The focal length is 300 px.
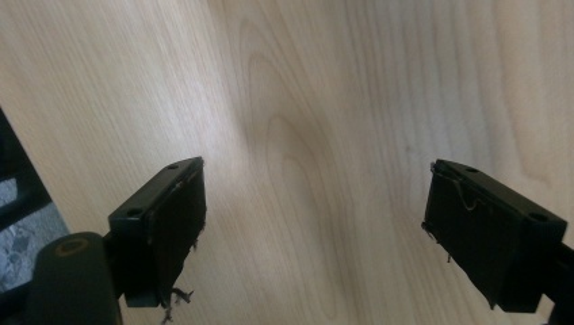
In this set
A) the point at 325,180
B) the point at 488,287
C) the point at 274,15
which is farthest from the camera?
the point at 325,180

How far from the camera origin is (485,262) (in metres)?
0.073

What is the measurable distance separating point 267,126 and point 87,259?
0.100 meters

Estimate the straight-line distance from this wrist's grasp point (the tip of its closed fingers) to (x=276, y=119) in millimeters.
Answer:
44

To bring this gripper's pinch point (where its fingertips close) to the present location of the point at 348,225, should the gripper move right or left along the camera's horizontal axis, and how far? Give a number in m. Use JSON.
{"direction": "right", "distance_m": 0.025}

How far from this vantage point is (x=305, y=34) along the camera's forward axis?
5.32 inches

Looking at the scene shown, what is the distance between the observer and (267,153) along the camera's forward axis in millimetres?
149

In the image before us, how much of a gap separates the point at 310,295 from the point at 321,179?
0.234ft

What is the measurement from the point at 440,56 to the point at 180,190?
13.1 cm

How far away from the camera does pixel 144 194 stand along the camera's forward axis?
7.3 centimetres

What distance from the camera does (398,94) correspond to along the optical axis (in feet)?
0.470

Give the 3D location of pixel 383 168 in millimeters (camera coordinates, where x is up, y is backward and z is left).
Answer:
(-3, -153, -50)

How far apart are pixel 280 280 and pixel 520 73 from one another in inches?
6.43

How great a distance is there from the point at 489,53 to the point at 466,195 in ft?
0.318

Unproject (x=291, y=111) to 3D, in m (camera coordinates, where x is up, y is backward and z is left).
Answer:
(0.025, -0.144, -0.003)

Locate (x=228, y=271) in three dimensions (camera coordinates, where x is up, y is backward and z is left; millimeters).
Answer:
(-62, -166, 33)

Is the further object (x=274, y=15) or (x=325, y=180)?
(x=325, y=180)

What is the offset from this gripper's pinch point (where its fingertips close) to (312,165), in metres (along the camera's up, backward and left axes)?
(0.005, -0.039, -0.004)

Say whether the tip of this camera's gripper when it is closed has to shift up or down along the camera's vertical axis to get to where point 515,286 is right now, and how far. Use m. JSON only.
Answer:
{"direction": "down", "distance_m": 0.022}

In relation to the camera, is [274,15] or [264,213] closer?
[274,15]

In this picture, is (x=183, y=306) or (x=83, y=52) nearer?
(x=83, y=52)

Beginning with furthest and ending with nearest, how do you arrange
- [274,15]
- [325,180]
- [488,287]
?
[325,180]
[274,15]
[488,287]

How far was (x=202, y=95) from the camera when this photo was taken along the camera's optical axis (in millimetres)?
141

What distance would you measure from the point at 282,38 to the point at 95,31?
8.5 centimetres

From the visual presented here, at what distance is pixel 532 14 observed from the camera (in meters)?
0.135

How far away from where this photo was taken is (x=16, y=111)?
0.463 feet

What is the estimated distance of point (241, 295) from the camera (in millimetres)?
170
